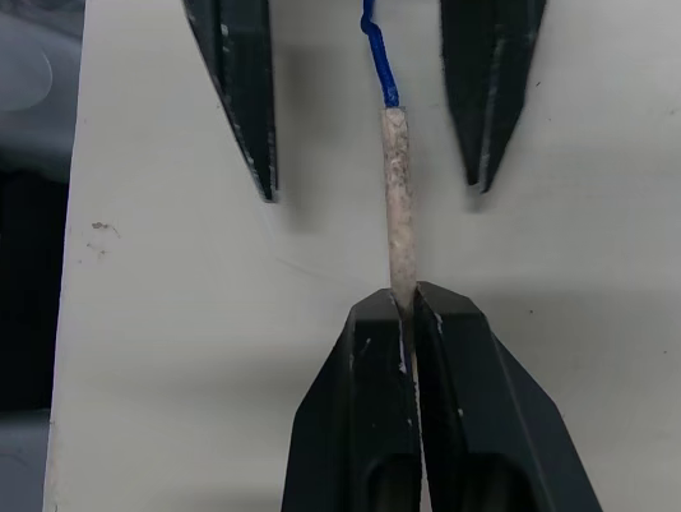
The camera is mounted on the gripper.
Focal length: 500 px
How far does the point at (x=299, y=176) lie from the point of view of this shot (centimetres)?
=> 12 centimetres
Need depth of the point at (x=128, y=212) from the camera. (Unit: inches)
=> 5 inches
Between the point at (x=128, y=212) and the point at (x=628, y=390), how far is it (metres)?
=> 0.12 metres
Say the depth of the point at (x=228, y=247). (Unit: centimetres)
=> 12 centimetres
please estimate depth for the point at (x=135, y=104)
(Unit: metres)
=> 0.13 metres
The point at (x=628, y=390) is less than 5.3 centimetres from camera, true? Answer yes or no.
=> no
